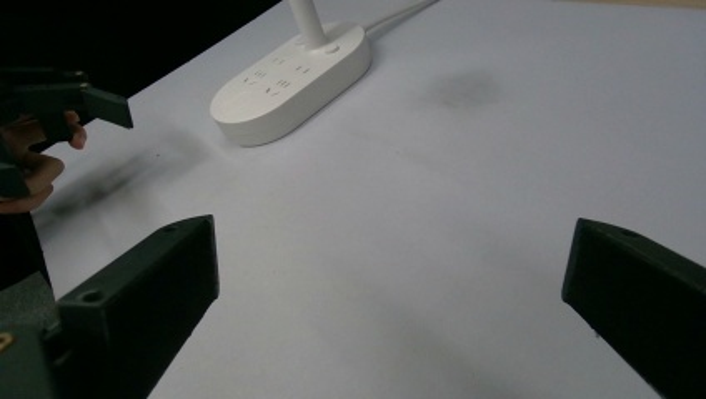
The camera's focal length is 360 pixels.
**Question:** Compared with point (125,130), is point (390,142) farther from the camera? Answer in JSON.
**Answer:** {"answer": false}

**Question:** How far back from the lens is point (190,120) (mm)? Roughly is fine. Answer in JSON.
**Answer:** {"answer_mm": 413}

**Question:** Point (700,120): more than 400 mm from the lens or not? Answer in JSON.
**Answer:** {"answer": false}

